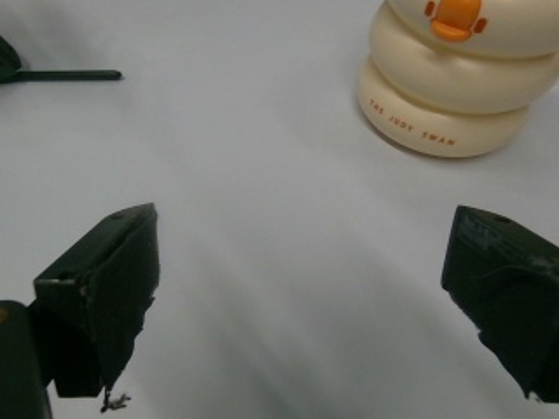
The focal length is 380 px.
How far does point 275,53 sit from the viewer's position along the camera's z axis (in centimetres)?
29.3

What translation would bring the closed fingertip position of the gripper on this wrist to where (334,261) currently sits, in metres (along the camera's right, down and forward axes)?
(0.023, 0.019, 0.074)

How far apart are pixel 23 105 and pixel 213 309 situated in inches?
7.66

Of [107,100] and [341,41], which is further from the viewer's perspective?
[341,41]

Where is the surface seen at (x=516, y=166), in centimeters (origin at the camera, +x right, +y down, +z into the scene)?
(14.2, -2.6, 23.3)

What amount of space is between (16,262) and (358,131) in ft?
0.668

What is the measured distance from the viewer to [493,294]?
0.265ft

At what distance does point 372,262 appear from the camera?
18.8 cm

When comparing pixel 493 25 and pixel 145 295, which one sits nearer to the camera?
pixel 145 295

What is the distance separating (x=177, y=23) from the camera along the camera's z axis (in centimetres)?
31.3

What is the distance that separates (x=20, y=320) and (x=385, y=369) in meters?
0.139

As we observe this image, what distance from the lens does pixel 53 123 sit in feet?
0.767

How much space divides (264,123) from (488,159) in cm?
13.9

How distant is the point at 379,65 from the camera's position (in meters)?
0.214

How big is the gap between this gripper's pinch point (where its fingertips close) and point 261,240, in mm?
80

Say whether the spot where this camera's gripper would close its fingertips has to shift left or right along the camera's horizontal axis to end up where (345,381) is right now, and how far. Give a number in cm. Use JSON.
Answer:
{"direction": "right", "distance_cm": 2.2}

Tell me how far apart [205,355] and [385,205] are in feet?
0.395

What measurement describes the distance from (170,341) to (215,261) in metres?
0.042

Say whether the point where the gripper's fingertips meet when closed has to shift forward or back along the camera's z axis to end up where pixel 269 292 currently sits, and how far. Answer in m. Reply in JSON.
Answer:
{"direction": "forward", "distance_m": 0.063}

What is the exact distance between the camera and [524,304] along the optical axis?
0.239 feet

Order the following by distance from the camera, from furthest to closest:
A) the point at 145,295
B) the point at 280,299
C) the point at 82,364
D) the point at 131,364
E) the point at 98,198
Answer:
the point at 98,198, the point at 280,299, the point at 131,364, the point at 145,295, the point at 82,364

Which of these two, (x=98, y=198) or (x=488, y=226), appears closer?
(x=488, y=226)

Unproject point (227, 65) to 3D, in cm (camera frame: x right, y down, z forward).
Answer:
(-3.8, -10.7, 28.0)

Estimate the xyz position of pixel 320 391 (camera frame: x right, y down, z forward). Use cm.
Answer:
(1.6, 7.3, 15.1)

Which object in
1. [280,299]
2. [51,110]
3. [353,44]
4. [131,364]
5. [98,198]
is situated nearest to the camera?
[131,364]

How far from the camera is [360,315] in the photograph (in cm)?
17.1

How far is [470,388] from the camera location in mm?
156
